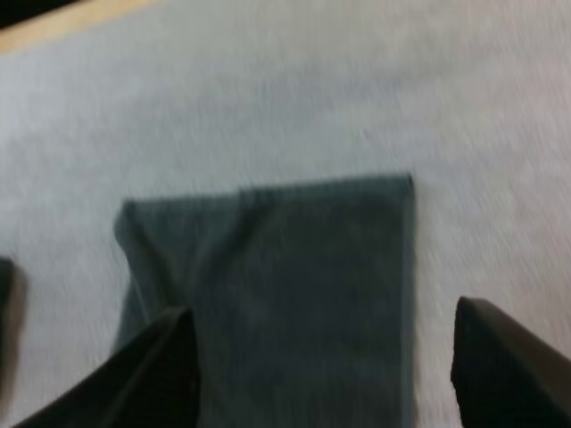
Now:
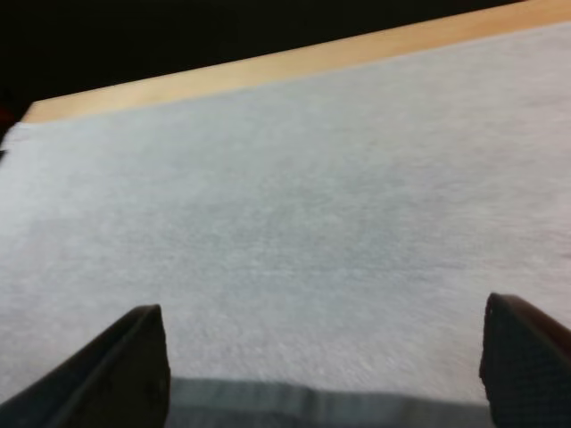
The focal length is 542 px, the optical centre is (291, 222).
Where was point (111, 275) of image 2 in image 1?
[87, 165]
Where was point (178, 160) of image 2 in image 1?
[117, 69]
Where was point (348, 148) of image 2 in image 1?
[245, 37]
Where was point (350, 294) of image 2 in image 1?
[261, 141]
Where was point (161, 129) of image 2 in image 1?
[96, 46]
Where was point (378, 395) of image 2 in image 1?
[286, 197]
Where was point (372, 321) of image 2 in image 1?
[277, 154]
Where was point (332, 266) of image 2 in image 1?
[246, 124]
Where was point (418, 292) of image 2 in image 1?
[304, 129]
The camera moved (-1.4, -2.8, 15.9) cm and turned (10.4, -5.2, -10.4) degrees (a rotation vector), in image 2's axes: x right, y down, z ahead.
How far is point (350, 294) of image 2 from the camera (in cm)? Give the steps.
Match in image 1: (261, 141)
Lens distortion: small
Corrected for the turn = (261, 141) rotated by (-10.4, 5.2, 10.4) degrees = (316, 240)
Parallax in y = 240 - 294 = -54 px
Pixels from centre = 240 - 222 = 18 px
Depth = (focal length × move down - pixels from centre × move ahead) / parallax = (542 × (-2.8) - 18 × 15.9) / (-54) = (-1517.6 - 286.2) / (-54) = -1803.8 / (-54) = 33.4 cm
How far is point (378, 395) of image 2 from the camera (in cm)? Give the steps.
Match in image 1: (286, 197)
Lens distortion: small
Corrected for the turn = (286, 197) rotated by (-10.4, 5.2, 10.4) degrees = (331, 299)
Parallax in y = 299 - 395 = -96 px
Pixels from centre = 299 - 222 = 77 px
Depth = (focal length × move down - pixels from centre × move ahead) / parallax = (542 × (-2.8) - 77 × 15.9) / (-96) = (-1517.6 - 1224.3) / (-96) = -2741.9 / (-96) = 28.6 cm
